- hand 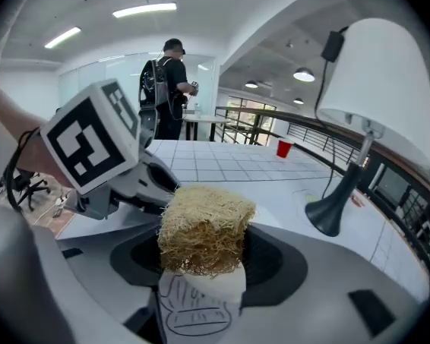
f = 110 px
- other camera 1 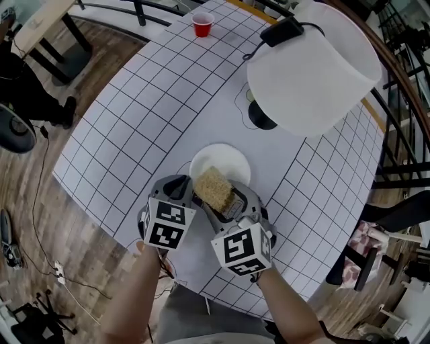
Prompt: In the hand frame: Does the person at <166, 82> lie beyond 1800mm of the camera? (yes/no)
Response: no

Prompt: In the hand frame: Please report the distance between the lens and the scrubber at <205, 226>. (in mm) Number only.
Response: 66

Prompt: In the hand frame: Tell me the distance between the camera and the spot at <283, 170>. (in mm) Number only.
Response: 363

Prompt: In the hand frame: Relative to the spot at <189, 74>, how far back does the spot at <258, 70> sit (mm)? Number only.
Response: 1017

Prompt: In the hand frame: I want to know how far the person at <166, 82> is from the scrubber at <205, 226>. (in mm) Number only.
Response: 1183

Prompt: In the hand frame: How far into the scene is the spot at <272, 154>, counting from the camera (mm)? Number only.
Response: 488

